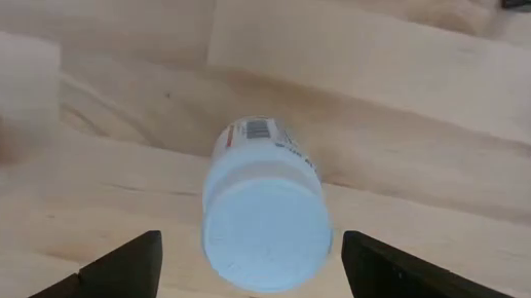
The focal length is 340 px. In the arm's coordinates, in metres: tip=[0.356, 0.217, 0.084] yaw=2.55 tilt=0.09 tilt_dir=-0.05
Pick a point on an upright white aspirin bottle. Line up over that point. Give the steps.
Upright white aspirin bottle: pixel (266, 214)
Spot straight below the gripper: (255, 240)
Offset right in the picture ~ 0.003 m
Offset up in the picture ~ 0.009 m
Picture right, in the arm's axes = (cos(yaw), sin(yaw)) = (cos(2.55), sin(2.55)) = (-0.830, 0.558)
Picture up, in the arm's axes = (-sin(yaw), cos(yaw)) = (-0.558, -0.830)
Move = offset right * picture right + offset up * picture up = 0.003 * (-0.830, 0.558) + 0.009 * (-0.558, -0.830) = (-0.008, -0.006) m
New position = tip + move = (0.356, 0.217) + (-0.008, -0.006) = (0.348, 0.211) m
Length of the move = sqrt((-0.008)**2 + (-0.006)**2) = 0.010 m
Lined up already (within 0.02 m)? 0.010 < 0.02, so yes
